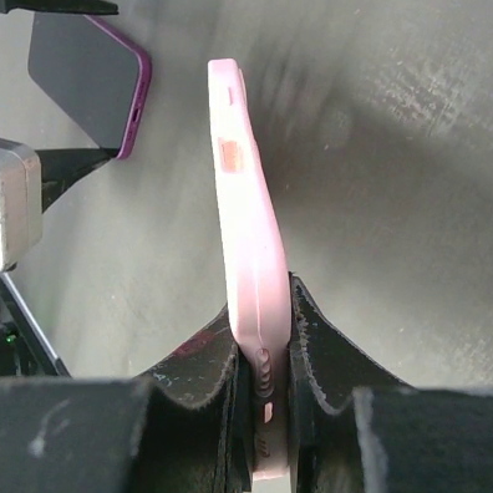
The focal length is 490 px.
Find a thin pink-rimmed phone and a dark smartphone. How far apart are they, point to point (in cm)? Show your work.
Thin pink-rimmed phone: at (257, 275), depth: about 9.8 cm
Dark smartphone: at (93, 72), depth: about 31.7 cm
Difference in the image plane: about 16.1 cm
Depth difference = 31.7 - 9.8 = 21.9 cm
Straight-line distance = sqrt(difference in the image plane^2 + depth difference^2) = sqrt(16.1^2 + 21.9^2) = 27.2 cm
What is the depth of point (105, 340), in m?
0.35
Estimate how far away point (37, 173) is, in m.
0.17
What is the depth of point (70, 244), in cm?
37.7
